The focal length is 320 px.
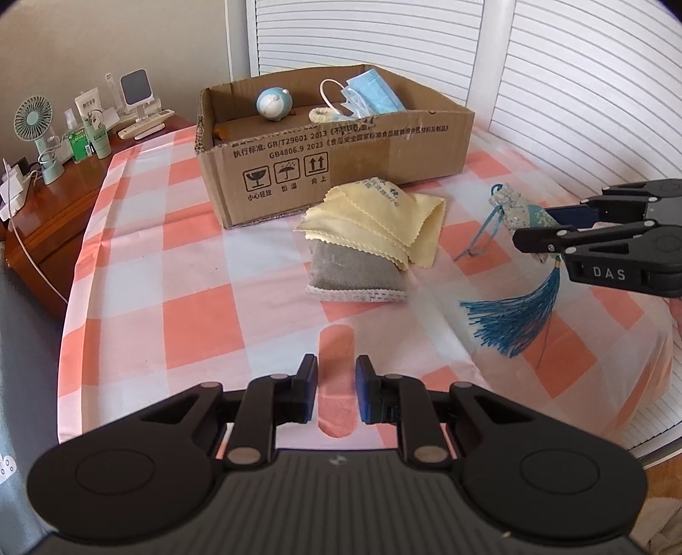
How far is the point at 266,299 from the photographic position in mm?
211

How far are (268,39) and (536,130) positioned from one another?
0.768 metres

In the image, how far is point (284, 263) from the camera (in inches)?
9.12

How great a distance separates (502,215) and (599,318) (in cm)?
12.3

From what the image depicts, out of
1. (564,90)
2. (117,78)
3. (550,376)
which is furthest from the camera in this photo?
(117,78)

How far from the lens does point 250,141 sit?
0.657 ft

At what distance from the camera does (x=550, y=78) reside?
12.38 inches

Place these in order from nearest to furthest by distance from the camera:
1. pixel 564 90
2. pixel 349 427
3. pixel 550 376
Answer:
pixel 349 427, pixel 550 376, pixel 564 90

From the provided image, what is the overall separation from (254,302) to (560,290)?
0.786ft

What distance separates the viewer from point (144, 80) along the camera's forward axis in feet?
1.591

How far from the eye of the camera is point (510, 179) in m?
0.317

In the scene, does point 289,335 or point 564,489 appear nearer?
point 564,489

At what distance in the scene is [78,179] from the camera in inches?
17.28

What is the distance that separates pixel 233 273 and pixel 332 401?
0.431ft

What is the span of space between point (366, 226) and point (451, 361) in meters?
0.111

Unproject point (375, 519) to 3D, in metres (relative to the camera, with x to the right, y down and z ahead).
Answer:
(0.006, 0.038, 0.041)

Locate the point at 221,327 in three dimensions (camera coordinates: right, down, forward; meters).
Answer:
(-0.075, 0.027, 0.196)

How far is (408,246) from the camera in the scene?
22.7 cm

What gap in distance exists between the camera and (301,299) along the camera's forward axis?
21.2 centimetres

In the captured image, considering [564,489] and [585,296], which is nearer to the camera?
[564,489]

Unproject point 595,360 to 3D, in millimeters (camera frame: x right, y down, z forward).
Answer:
(189, 55, 172)

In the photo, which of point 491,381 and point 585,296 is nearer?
point 491,381

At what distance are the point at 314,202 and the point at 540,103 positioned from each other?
39.7 cm
